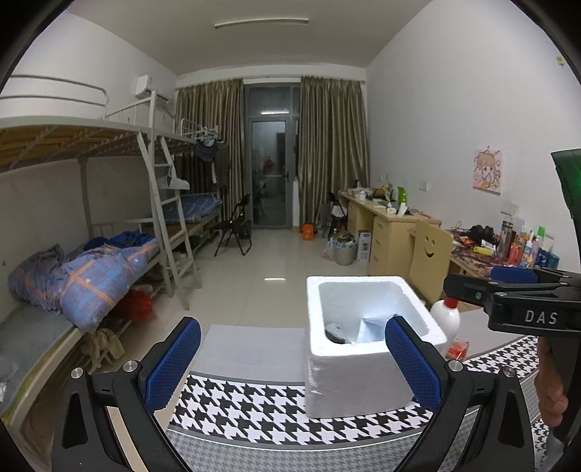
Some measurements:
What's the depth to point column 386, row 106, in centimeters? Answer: 244.5 cm
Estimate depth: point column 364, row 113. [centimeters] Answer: 314.2 cm
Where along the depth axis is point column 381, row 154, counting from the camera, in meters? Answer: 2.904 m
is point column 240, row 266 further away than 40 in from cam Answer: yes
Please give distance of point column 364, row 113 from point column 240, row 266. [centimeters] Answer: 319.0 cm
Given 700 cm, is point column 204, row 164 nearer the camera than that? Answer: yes
